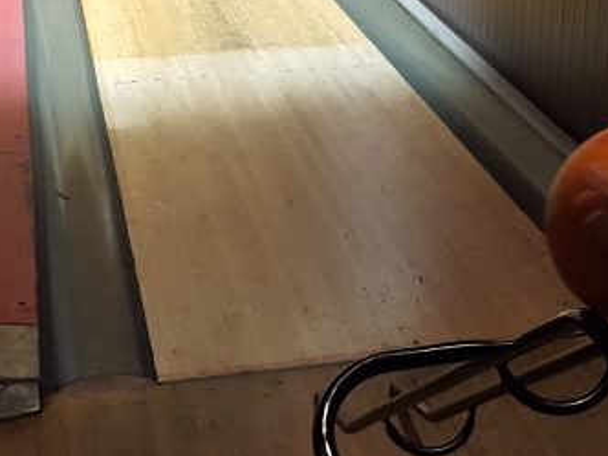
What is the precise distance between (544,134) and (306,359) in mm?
961

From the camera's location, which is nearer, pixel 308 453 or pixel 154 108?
pixel 308 453

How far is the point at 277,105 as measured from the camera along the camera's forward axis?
3.00m

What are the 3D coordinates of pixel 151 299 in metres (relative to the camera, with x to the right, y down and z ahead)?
(-0.25, 0.12, 2.14)

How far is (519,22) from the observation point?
2.87 meters

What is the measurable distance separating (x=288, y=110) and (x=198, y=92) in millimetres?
263

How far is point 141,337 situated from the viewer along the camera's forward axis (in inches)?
79.8

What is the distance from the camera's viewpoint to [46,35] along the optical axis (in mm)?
3536

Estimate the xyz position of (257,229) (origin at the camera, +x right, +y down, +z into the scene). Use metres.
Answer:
(-0.08, 0.00, 2.38)

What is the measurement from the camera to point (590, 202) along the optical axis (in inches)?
43.3

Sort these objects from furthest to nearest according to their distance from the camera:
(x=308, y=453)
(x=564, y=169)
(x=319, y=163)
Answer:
1. (x=319, y=163)
2. (x=308, y=453)
3. (x=564, y=169)

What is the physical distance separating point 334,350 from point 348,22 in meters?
1.81

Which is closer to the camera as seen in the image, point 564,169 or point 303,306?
point 564,169

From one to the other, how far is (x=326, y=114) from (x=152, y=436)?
1308 mm

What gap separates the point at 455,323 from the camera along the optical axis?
2.04 metres

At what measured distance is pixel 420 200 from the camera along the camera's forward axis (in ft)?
8.15

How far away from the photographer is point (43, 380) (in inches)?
75.7

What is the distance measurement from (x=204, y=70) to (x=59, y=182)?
745 mm

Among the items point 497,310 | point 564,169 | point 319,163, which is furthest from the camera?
point 319,163

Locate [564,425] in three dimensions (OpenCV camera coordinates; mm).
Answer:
(359, 271, 1773)

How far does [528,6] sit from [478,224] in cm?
66

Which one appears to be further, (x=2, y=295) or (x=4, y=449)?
(x=2, y=295)

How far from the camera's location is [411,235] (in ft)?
7.69
